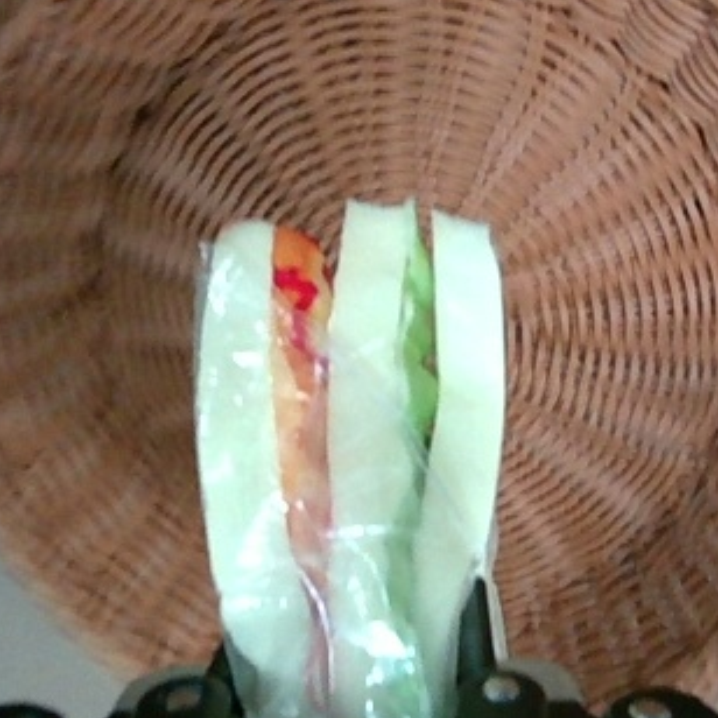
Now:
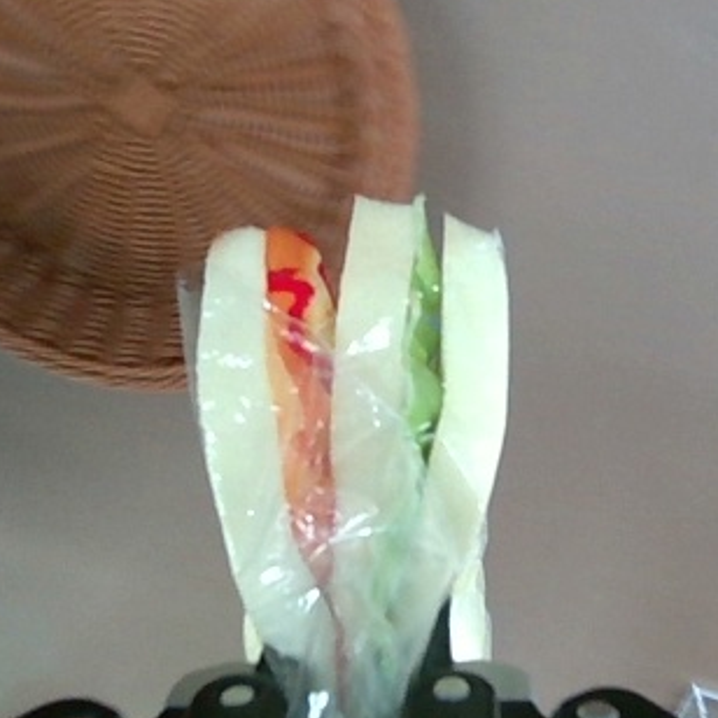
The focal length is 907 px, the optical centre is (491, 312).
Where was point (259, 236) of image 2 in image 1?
moved
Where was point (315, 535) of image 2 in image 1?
moved
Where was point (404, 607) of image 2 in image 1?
moved
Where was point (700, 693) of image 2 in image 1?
out of view
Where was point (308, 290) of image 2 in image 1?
moved
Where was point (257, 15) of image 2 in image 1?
[637, 241]
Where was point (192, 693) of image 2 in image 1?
on the gripper
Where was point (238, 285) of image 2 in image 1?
moved
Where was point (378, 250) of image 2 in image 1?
moved
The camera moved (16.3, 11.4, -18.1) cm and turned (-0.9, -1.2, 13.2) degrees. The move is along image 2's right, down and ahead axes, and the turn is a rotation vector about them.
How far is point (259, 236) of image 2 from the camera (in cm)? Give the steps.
Same point in image 1: it moved, so can't triangulate
Depth ≈ 14.8 cm
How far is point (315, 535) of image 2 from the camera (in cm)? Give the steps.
Same point in image 1: it moved, so can't triangulate
Depth ≈ 12.7 cm
